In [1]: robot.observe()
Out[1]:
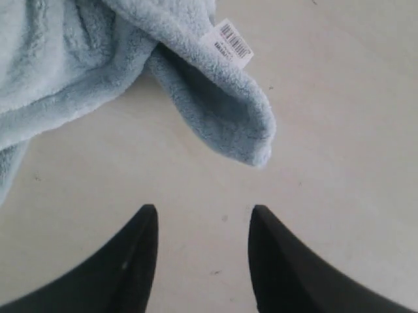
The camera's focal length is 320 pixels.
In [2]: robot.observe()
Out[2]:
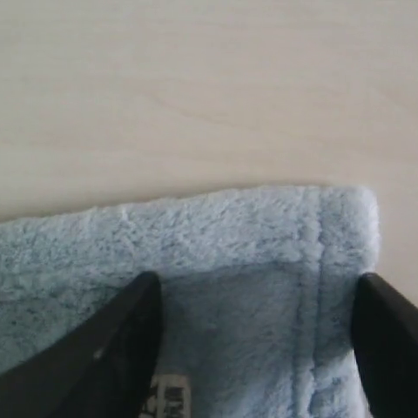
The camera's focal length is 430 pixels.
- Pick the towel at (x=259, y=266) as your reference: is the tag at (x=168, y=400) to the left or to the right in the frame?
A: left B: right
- A
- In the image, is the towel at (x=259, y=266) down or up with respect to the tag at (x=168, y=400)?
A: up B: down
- A
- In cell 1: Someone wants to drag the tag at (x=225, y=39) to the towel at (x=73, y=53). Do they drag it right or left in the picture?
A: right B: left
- B
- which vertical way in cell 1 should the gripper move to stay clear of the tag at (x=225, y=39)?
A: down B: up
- A
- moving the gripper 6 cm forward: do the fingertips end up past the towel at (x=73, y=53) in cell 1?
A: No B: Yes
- A
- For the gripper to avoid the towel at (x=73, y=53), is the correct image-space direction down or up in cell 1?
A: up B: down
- B
